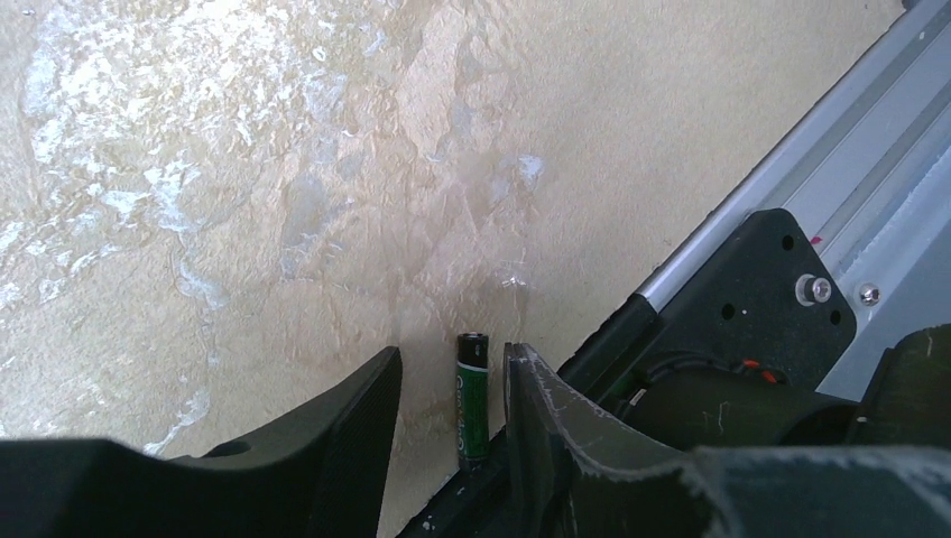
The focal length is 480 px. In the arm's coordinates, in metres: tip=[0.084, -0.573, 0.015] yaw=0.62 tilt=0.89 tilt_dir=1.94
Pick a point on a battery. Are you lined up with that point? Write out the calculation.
Battery: at (470, 341)
Spot straight below the gripper: (451, 349)
Error right in the image ≈ 0.005 m
Error up in the image ≈ 0.002 m
Image right, in the arm's axes = (cos(yaw), sin(yaw)) = (cos(0.62), sin(0.62)) = (0.814, 0.581)
Image up, in the arm's axes = (-sin(yaw), cos(yaw)) = (-0.581, 0.814)
Move = error right × image right + error up × image up = 0.005 × (0.814, 0.581) + 0.002 × (-0.581, 0.814) = (0.003, 0.005) m
New position = tip + move = (0.084, -0.573) + (0.003, 0.005) = (0.087, -0.568) m
Length of the move = √(0.003² + 0.005²) = 0.006 m
Lined up (within 0.02 m)? 0.006 < 0.02, so yes
